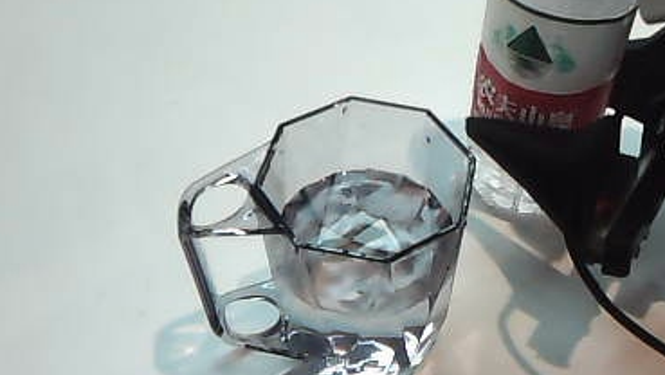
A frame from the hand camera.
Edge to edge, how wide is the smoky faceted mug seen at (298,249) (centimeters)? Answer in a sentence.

To fit around the smoky faceted mug seen at (298,249), the fingers should spread 9.9 cm.

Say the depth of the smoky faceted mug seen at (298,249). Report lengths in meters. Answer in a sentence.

The distance from the camera to the smoky faceted mug seen at (298,249) is 0.275 m.

